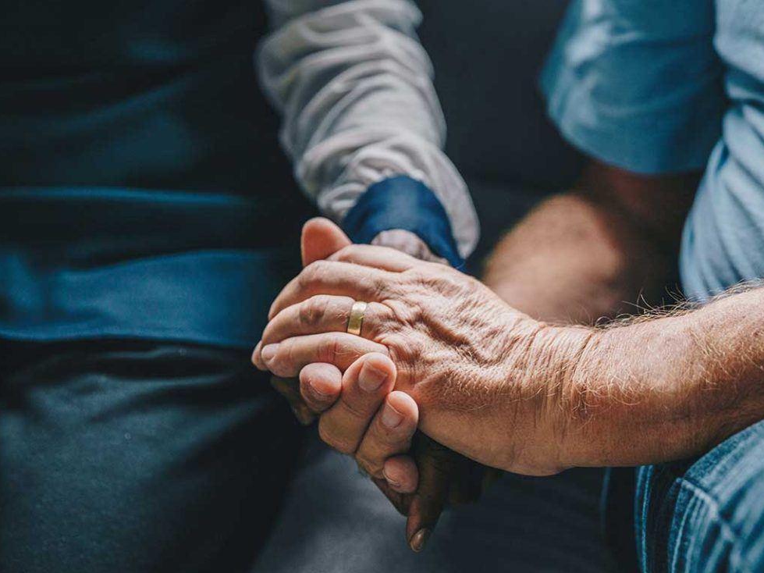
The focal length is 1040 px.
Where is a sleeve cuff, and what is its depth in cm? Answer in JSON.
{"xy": [403, 216], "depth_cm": 56.3}
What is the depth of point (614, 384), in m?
0.453
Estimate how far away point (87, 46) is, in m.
0.580
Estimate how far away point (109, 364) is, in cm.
55.0
